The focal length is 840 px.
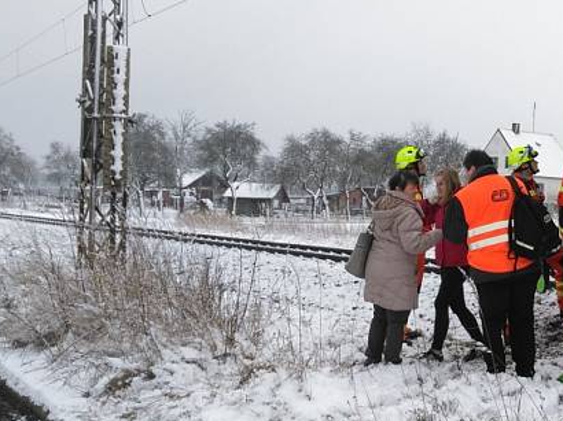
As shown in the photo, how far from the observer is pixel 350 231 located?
23596mm

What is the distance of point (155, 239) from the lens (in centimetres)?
992

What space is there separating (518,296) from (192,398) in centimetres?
257

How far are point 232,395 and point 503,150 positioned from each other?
5315 cm

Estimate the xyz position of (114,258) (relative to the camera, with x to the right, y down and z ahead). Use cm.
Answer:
(-195, 56, 1024)

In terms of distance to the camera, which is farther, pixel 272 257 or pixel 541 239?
pixel 272 257

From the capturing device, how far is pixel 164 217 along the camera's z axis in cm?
1080

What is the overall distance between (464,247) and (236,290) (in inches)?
107

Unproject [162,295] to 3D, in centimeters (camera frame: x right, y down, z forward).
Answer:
(-115, 83, 844)

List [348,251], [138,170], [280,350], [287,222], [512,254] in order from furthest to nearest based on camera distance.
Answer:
1. [138,170]
2. [287,222]
3. [348,251]
4. [280,350]
5. [512,254]

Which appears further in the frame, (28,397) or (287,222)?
(287,222)

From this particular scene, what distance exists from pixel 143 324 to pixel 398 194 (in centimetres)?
295

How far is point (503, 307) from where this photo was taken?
5987mm

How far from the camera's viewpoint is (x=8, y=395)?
25.3 ft

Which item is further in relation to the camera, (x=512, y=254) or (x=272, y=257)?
(x=272, y=257)

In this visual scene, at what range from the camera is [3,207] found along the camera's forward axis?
1721 inches

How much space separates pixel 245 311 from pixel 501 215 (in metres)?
2.87

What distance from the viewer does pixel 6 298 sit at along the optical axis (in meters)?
11.0

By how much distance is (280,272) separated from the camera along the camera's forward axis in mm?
11891

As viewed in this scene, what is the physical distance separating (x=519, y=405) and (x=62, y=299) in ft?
19.1

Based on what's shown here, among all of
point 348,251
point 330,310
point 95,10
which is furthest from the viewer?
point 348,251

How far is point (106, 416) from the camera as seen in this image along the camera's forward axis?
268 inches

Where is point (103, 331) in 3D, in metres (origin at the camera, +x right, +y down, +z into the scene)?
(-1.74, 1.19, 8.65)
